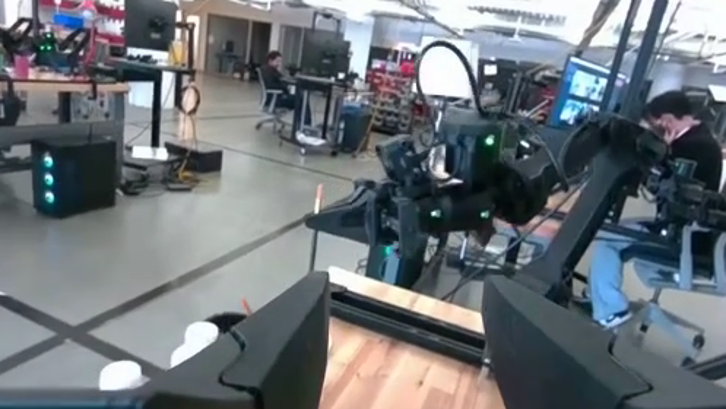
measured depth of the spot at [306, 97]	583.9 cm
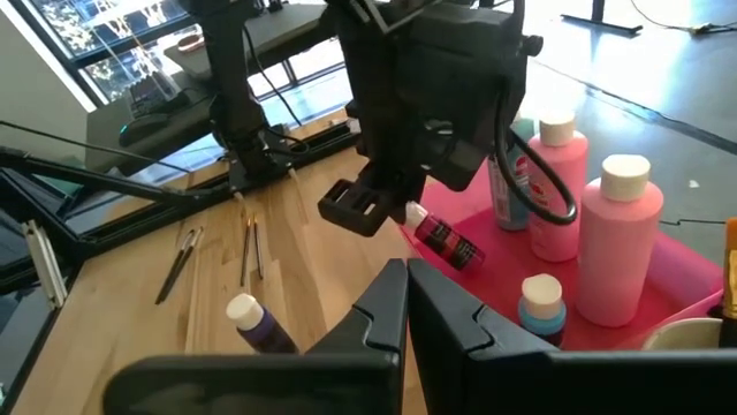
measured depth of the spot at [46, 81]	279.9 cm
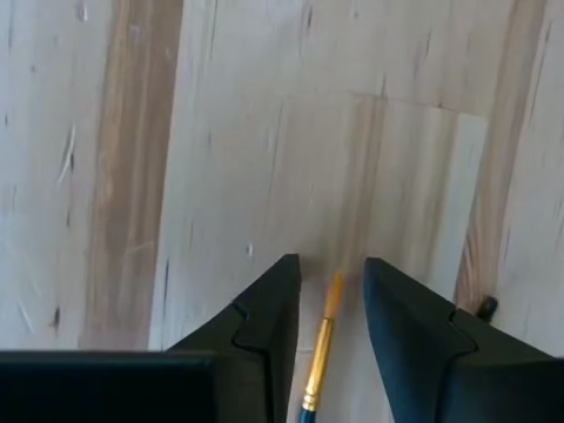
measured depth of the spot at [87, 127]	9.9 cm
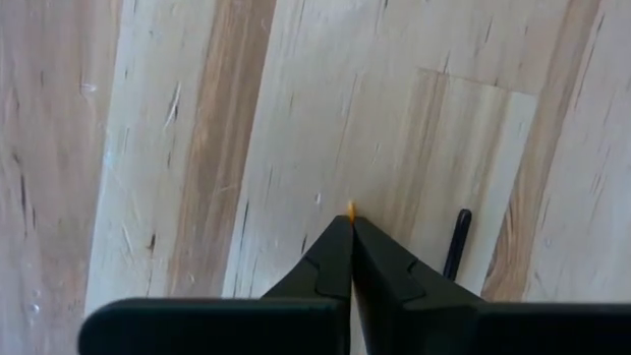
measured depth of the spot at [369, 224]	9.8 cm
